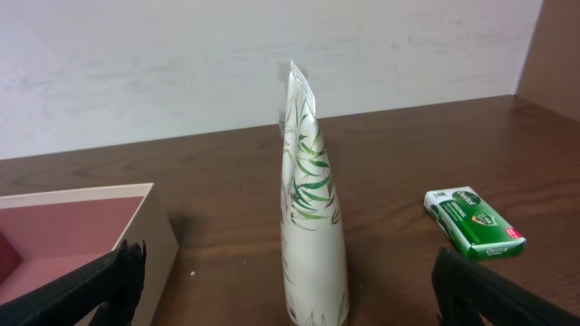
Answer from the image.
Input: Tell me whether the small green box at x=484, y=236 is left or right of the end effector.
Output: right
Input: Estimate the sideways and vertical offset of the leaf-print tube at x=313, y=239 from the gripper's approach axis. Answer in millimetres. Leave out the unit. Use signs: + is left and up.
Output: (-15, -44)
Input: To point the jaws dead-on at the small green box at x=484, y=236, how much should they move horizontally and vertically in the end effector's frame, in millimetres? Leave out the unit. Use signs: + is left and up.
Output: (-184, -107)
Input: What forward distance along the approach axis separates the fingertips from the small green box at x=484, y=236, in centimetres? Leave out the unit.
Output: 15.0
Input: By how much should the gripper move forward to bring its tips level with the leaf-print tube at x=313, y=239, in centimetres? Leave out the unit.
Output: 6.9
